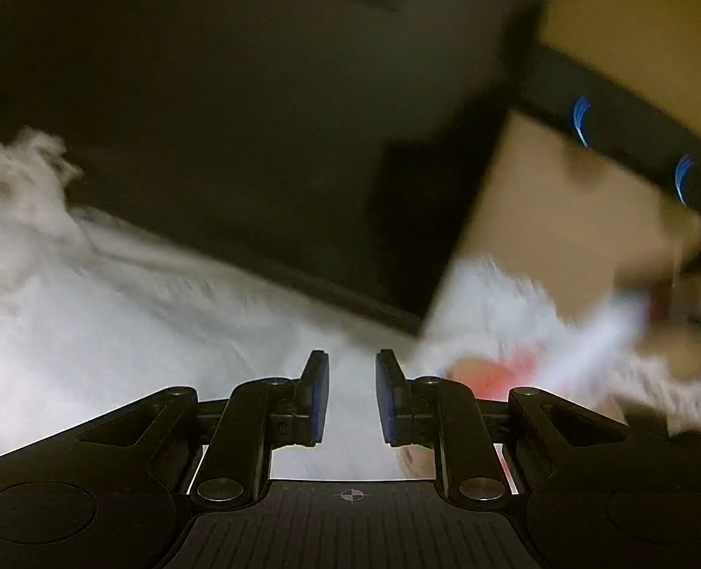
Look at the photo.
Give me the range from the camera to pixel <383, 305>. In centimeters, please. Approximately 39.0cm
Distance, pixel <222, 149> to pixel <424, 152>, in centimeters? Approximately 16.8cm
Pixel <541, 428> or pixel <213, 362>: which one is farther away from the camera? Pixel <213, 362>
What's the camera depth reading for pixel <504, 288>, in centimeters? Approximately 47.4cm
